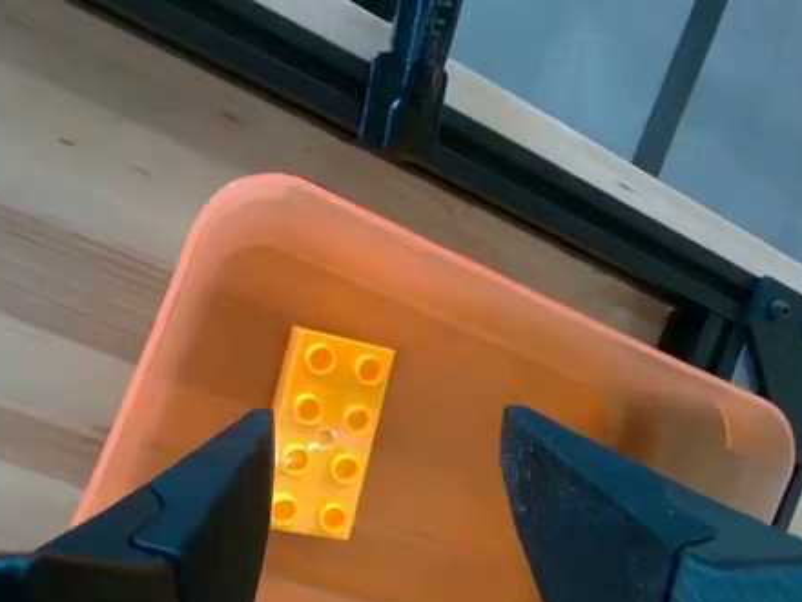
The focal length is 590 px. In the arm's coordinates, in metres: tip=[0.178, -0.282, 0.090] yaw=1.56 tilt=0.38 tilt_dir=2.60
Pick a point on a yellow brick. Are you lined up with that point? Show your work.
Yellow brick: at (330, 436)
Spot straight below the gripper: (322, 378)
Offset right in the picture ~ 0.002 m
Offset up in the picture ~ -0.019 m
Picture right, in the arm's axes = (cos(yaw), sin(yaw)) = (cos(1.56), sin(1.56)) = (0.011, 1.000)
Picture up, in the arm's axes = (-sin(yaw), cos(yaw)) = (-1.000, 0.011)
Move = offset right * picture right + offset up * picture up = 0.002 * (0.011, 1.000) + (-0.019) * (-1.000, 0.011) = (0.019, 0.002) m
Goal = tip + move = (0.178, -0.282) + (0.019, 0.002) = (0.197, -0.280) m
Length of the move = sqrt(0.019**2 + 0.002**2) = 0.019 m
Lined up (within 0.02 m)? 0.019 < 0.02, so yes
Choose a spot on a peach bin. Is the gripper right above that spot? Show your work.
Peach bin: at (208, 329)
Spot straight below the gripper: (322, 378)
Offset right in the picture ~ -0.035 m
Offset up in the picture ~ 0.015 m
Picture right, in the arm's axes = (cos(yaw), sin(yaw)) = (cos(1.56), sin(1.56)) = (0.011, 1.000)
Picture up, in the arm's axes = (-sin(yaw), cos(yaw)) = (-1.000, 0.011)
Move = offset right * picture right + offset up * picture up = -0.035 * (0.011, 1.000) + 0.015 * (-1.000, 0.011) = (-0.015, -0.035) m
Goal = tip + move = (0.178, -0.282) + (-0.015, -0.035) = (0.163, -0.317) m
Length of the move = sqrt((-0.015)**2 + (-0.035)**2) = 0.038 m
Lined up (within 0.02 m)? 0.038 >= 0.02, so no
